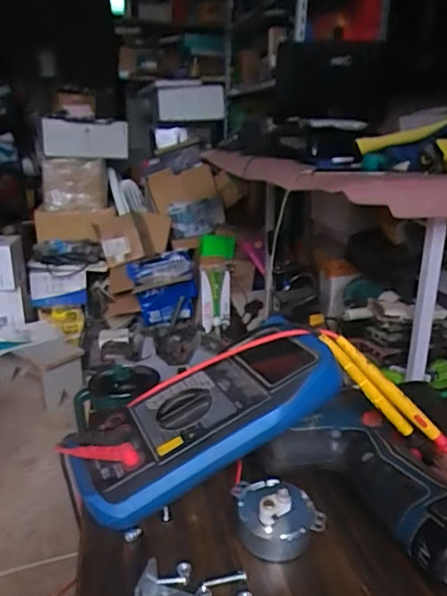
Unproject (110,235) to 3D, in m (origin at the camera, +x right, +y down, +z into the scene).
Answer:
(-0.507, -0.281, 2.356)

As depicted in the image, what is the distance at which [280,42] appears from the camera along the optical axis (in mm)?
2103

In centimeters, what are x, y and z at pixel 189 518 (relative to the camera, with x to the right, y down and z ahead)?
(-2.3, 15.3, 35.5)

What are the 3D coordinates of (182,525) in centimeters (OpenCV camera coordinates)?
(-2.8, 15.5, 35.0)

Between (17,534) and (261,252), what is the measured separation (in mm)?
1407

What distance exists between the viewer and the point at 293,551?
318mm

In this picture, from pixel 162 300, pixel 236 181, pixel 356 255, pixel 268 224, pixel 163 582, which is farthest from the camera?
pixel 236 181

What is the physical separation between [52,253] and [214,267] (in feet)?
2.570

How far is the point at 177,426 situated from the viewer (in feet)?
1.176

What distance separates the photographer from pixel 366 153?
1.216 meters

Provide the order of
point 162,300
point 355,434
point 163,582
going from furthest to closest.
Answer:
point 162,300, point 355,434, point 163,582

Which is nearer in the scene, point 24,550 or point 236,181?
point 24,550

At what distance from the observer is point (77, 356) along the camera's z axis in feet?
6.326

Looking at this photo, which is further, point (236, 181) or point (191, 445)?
point (236, 181)

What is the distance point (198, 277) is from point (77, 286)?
55.6cm

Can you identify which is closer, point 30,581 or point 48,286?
point 30,581

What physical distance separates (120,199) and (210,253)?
49.4cm

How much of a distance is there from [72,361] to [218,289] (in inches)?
25.14

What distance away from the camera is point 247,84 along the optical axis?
98.40 inches

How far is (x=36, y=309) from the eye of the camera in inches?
93.03

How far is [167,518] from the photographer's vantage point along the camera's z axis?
353 millimetres

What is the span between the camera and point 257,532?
1.041ft

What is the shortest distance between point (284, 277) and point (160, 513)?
1634mm
